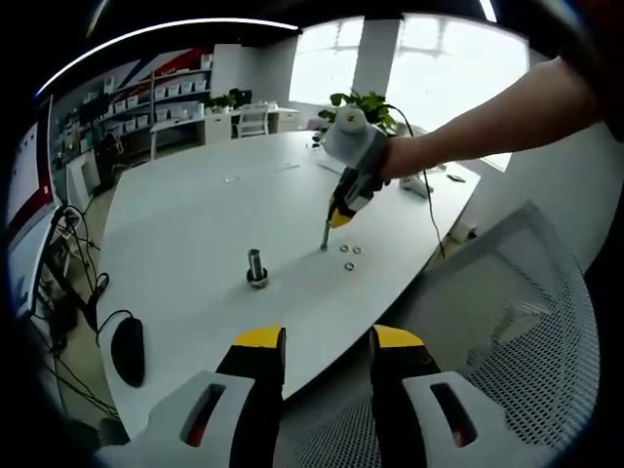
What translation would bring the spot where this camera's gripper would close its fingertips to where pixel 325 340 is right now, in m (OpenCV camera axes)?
(0.005, 0.098, 0.147)

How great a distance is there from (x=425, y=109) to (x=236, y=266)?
288.6 centimetres

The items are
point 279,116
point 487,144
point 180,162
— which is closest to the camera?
point 487,144

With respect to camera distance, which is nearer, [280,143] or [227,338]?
[227,338]

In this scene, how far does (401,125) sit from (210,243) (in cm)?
131.0

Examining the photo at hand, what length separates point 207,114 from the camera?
2.831 meters

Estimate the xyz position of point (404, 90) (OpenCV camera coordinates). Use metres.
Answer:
(1.114, -2.041, 2.156)

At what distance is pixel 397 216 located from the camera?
575 mm

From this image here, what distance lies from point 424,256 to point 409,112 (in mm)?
2705

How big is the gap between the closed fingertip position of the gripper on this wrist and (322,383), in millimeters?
178

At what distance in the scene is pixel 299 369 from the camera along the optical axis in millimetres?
233

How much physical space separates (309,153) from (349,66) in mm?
3100

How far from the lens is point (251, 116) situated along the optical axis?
3043mm

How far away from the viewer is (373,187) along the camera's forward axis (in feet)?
0.948

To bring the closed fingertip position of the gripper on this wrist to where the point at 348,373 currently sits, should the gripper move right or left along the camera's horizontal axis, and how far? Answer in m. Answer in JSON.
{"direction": "right", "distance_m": 0.037}

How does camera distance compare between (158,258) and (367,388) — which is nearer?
(367,388)

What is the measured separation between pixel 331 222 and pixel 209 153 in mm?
855

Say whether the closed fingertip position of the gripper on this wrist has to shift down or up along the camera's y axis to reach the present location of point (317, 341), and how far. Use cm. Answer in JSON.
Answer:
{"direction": "down", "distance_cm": 9.8}

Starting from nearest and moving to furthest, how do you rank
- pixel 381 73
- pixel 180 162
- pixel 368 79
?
pixel 180 162, pixel 381 73, pixel 368 79

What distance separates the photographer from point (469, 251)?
0.302 metres

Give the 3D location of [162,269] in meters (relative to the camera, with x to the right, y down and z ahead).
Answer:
(-0.317, 0.063, 0.310)

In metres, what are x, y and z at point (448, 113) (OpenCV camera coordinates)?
(1.574, -1.570, 1.906)

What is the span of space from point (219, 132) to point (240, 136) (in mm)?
415

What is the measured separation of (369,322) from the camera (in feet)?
0.992

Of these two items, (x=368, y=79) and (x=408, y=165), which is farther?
(x=368, y=79)

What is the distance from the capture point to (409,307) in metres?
0.342

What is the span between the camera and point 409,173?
0.871 ft
